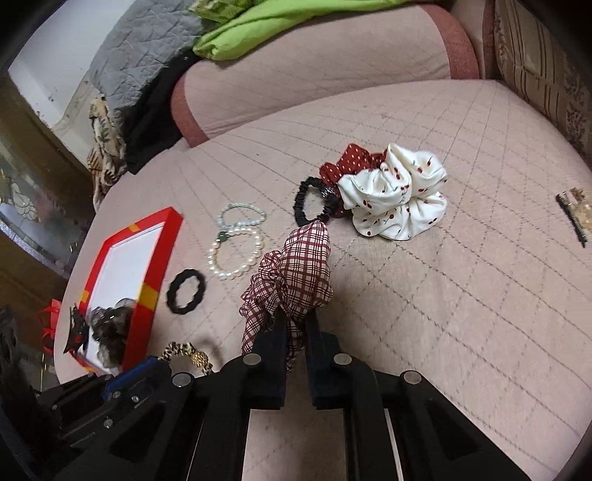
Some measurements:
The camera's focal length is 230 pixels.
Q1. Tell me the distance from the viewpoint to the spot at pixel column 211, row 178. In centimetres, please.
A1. 35.0 cm.

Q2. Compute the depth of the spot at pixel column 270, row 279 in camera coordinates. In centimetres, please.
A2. 12.4 cm.

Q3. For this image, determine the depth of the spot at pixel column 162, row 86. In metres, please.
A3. 0.444 m.

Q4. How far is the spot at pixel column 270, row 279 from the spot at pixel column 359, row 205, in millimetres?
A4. 79 mm.

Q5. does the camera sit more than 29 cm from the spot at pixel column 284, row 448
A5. No.

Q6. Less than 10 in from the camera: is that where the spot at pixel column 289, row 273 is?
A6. Yes.

